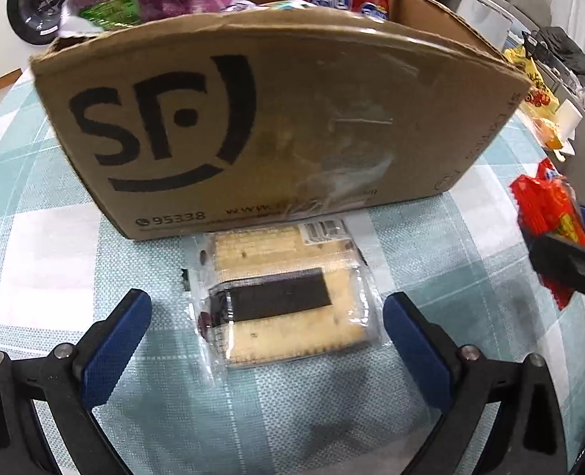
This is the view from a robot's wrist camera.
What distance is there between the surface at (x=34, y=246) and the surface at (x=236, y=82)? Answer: 15.5 cm
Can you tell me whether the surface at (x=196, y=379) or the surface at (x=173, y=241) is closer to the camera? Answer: the surface at (x=196, y=379)
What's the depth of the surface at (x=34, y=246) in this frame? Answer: 11.2 cm
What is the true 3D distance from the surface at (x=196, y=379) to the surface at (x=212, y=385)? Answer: 0.8 cm
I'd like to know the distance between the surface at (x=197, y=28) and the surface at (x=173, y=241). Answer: 10.5 cm
